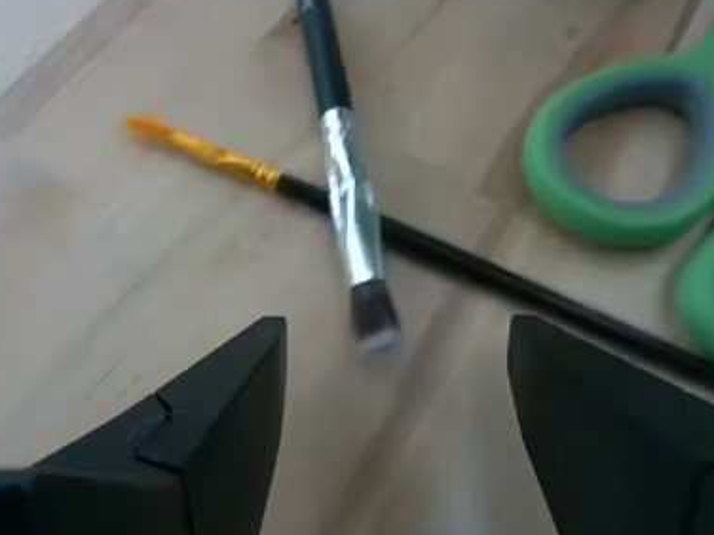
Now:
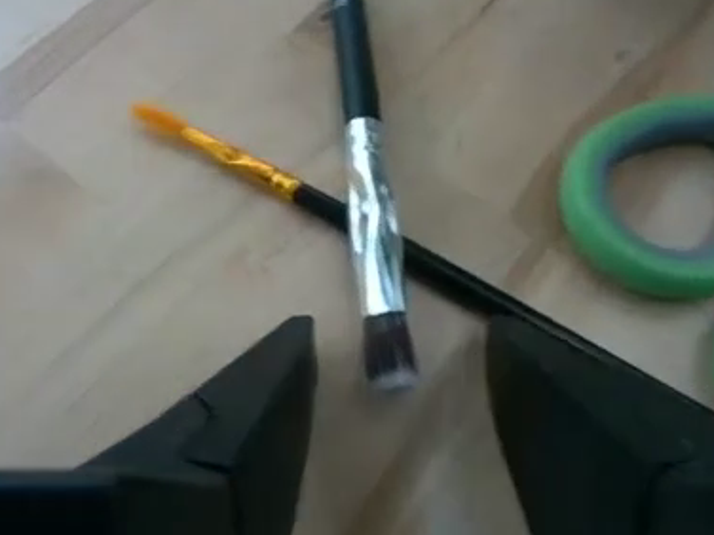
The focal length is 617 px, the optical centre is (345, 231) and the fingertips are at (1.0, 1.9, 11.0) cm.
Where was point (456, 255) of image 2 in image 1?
[431, 225]
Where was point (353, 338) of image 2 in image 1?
[341, 308]
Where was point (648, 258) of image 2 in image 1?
[609, 214]
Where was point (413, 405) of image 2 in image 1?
[401, 360]
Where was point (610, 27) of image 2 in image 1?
[560, 7]
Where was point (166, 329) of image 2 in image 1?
[167, 316]
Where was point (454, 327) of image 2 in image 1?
[434, 290]
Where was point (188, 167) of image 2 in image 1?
[178, 169]
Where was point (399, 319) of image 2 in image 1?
[381, 286]
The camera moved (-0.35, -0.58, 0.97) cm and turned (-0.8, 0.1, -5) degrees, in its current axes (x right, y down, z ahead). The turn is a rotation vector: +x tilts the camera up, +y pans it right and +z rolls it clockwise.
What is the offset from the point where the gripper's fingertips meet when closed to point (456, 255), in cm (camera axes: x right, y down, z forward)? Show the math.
Match in image 1: (431, 225)
Lens distortion: small
Without the rotation = (431, 225) rotated by (0.8, -0.1, 5) degrees = (430, 224)
Disparity in y = 224 - 255 = -31 px
Pixels from centre = 224 - 231 = -7 px
Depth = (focal length * move down - pixels from centre * move ahead) / disparity = (617 * (-0.58) - (-7) * 0.97) / (-31) = (-357.86 - (-6.79)) / (-31) = -351.07 / (-31) = 11.3 cm
Right of the camera = (x - centre x) * depth / focal length = (456 - 345) * 11.3 / 617 = 2.0 cm
Down from the camera = (y - centre y) * depth / focal length = (255 - 231) * 11.3 / 617 = 0.4 cm
From the fingertips = (right, down, depth) - fingertips = (2.0, 0.4, 11.3) - (1.0, 1.9, 11.0) = (1.0, -1.5, 0.3) cm
Between the fingers? maybe
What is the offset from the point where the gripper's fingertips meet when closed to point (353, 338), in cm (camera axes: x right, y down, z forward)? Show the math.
Match in image 1: (341, 308)
Lens distortion: small
Without the rotation = (341, 308) rotated by (0.8, -0.1, 5) degrees = (334, 299)
Disparity in y = 299 - 338 = -39 px
Pixels from centre = 299 - 231 = 68 px
Depth = (focal length * move down - pixels from centre * move ahead) / disparity = (617 * (-0.58) - 68 * 0.97) / (-39) = (-357.86 - 65.96) / (-39) = -423.82 / (-39) = 10.9 cm
Right of the camera = (x - centre x) * depth / focal length = (353 - 345) * 10.9 / 617 = 0.1 cm
Down from the camera = (y - centre y) * depth / focal length = (338 - 231) * 10.9 / 617 = 1.9 cm
From the fingertips = (right, down, depth) - fingertips = (0.1, 1.9, 10.9) - (1.0, 1.9, 11.0) = (-0.9, 0.0, -0.1) cm
Between the fingers? yes
